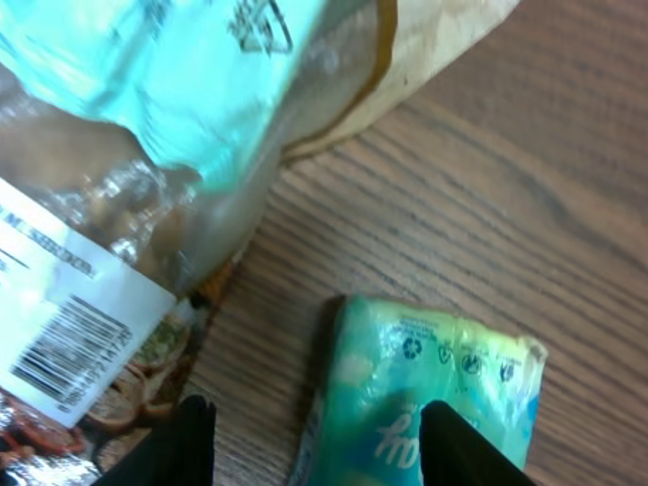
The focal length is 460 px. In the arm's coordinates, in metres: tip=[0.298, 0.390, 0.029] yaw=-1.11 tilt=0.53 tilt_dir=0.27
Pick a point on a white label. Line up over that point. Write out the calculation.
White label: pixel (13, 290)
Going straight down, the gripper lands at: (320, 400)
Error right in the image: about -0.063 m
Error up in the image: about 0.027 m
Image right, in the arm's axes = (cos(yaw), sin(yaw)) = (cos(-1.11), sin(-1.11)) = (0.445, -0.896)
Image up, in the arm's axes = (-sin(yaw), cos(yaw)) = (0.896, 0.445)
Move = error right * image right + error up * image up = -0.063 * (0.445, -0.896) + 0.027 * (0.896, 0.445) = (-0.004, 0.068) m
New position = tip + move = (0.298, 0.390) + (-0.004, 0.068) = (0.294, 0.458) m
Length of the move = sqrt((-0.004)^2 + 0.068^2) = 0.068 m
Lined up to begin with (within 0.02 m)? 0.068 >= 0.02, so no
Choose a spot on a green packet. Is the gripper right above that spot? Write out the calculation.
Green packet: pixel (417, 355)
Going straight down, the gripper lands at: (320, 400)
Error right in the image: about 0.024 m
Error up in the image: about 0.012 m
Image right, in the arm's axes = (cos(yaw), sin(yaw)) = (cos(-1.11), sin(-1.11)) = (0.445, -0.896)
Image up, in the arm's axes = (-sin(yaw), cos(yaw)) = (0.896, 0.445)
Move = error right * image right + error up * image up = 0.024 * (0.445, -0.896) + 0.012 * (0.896, 0.445) = (0.021, -0.016) m
New position = tip + move = (0.298, 0.390) + (0.021, -0.016) = (0.319, 0.374) m
Length of the move = sqrt(0.021^2 + (-0.016)^2) = 0.026 m
Lined up (within 0.02 m)? 0.026 >= 0.02, so no
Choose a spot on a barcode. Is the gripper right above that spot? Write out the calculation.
Barcode: pixel (64, 363)
Going straight down, the gripper lands at: (320, 400)
Error right in the image: about -0.055 m
Error up in the image: about 0.012 m
Image right, in the arm's axes = (cos(yaw), sin(yaw)) = (cos(-1.11), sin(-1.11)) = (0.445, -0.896)
Image up, in the arm's axes = (-sin(yaw), cos(yaw)) = (0.896, 0.445)
Move = error right * image right + error up * image up = -0.055 * (0.445, -0.896) + 0.012 * (0.896, 0.445) = (-0.014, 0.055) m
New position = tip + move = (0.298, 0.390) + (-0.014, 0.055) = (0.284, 0.445) m
Length of the move = sqrt((-0.014)^2 + 0.055^2) = 0.057 m
Lined up (within 0.02 m)? 0.057 >= 0.02, so no
